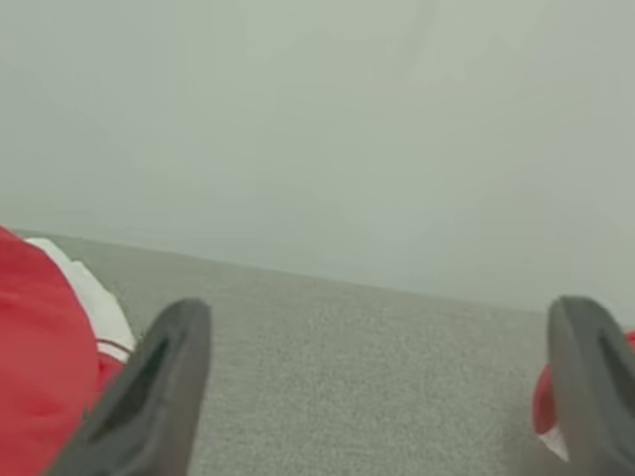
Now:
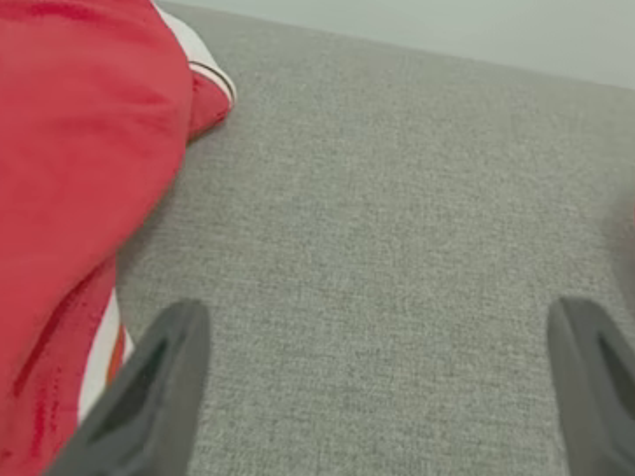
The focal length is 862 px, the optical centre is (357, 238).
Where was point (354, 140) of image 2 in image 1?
[263, 418]
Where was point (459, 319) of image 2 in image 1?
out of view
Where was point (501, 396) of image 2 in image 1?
out of view
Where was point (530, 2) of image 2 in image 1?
[456, 225]
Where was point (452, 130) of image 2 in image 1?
[363, 398]
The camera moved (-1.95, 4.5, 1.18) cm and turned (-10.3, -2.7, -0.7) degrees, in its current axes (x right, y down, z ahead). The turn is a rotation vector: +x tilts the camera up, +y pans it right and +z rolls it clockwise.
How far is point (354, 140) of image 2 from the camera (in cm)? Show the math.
Same point in image 1: (263, 418)
Lens distortion: small
Without the rotation = (263, 418) rotated by (10.3, 2.7, 0.7) degrees = (304, 259)
Parallax in y = 259 - 140 = 119 px
Pixels from centre = 259 - 238 = 21 px
Depth = (focal length × move down - pixels from centre × move ahead) / parallax = (862 × 4.5 - 21 × 1.18) / 119 = (3879 - 24.78) / 119 = 3854.22 / 119 = 32.4 cm
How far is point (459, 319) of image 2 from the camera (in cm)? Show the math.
Same point in image 1: out of view, so can't triangulate
Estimated depth ≈ 24.3 cm
